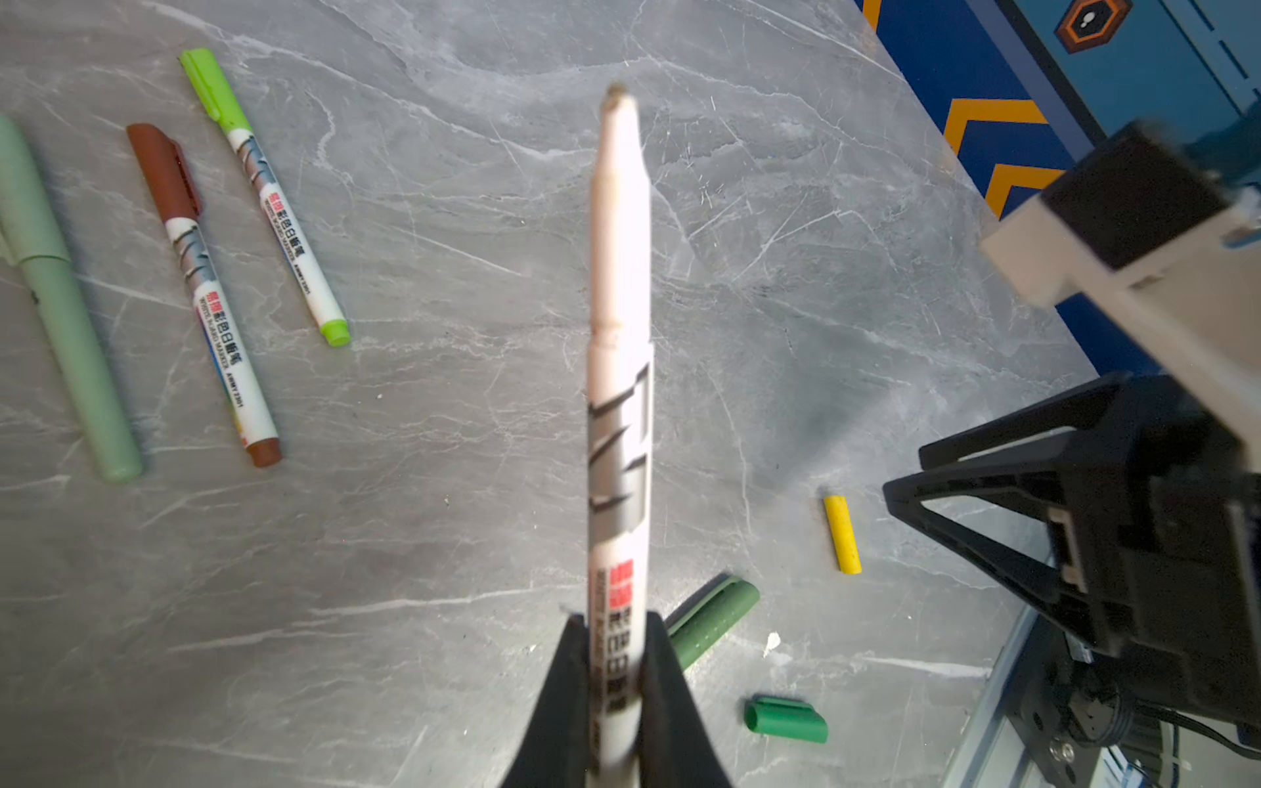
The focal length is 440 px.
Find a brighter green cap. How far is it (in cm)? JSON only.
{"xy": [199, 61], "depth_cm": 19.4}
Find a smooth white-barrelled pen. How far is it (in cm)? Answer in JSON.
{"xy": [619, 351], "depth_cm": 6.3}
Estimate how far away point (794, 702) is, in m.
0.226
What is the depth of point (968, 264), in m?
0.409
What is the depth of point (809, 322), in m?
0.309
